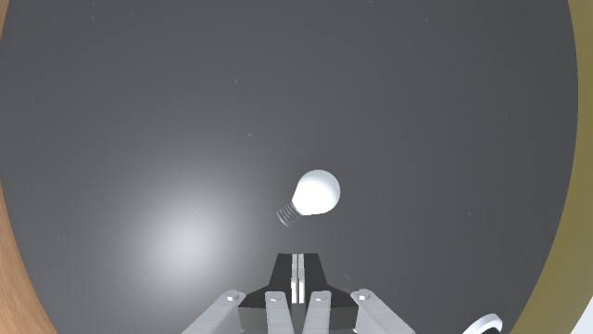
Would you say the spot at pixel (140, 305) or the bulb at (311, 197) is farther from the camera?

the spot at pixel (140, 305)

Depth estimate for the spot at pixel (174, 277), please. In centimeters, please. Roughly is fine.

25 cm

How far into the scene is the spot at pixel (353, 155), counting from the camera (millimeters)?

223 mm

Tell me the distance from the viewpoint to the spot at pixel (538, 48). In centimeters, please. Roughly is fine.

20 cm

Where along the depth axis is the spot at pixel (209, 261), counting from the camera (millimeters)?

242 mm

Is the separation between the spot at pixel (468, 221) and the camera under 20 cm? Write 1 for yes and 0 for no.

0

